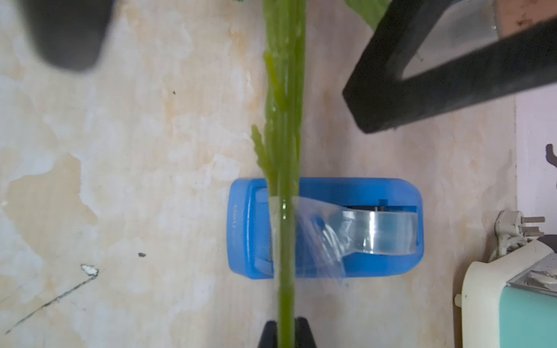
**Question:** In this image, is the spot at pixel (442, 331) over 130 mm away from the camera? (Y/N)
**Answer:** Y

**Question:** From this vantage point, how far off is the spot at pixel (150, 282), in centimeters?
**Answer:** That's 13.2 cm.

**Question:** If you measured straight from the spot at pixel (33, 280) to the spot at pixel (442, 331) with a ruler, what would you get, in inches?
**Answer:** The distance is about 12.3 in.

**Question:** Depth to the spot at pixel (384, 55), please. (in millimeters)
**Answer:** About 75 mm.

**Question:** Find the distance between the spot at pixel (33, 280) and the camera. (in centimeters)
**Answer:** About 11.2 cm.

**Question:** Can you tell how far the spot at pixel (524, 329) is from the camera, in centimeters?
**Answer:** The depth is 20.3 cm.

